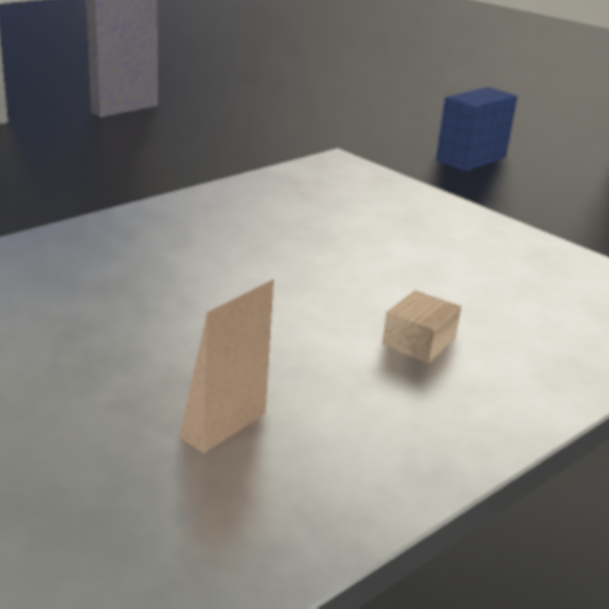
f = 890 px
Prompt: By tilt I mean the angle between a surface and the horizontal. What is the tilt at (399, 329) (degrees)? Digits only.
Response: 90

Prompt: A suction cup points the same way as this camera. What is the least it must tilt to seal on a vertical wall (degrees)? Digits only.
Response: 29

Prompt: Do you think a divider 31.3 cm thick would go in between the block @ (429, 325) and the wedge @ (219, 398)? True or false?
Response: false

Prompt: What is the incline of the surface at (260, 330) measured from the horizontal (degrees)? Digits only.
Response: 90

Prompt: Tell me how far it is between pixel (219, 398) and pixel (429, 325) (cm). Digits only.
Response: 21.0

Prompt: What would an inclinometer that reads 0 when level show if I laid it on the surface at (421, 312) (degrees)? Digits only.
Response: 0

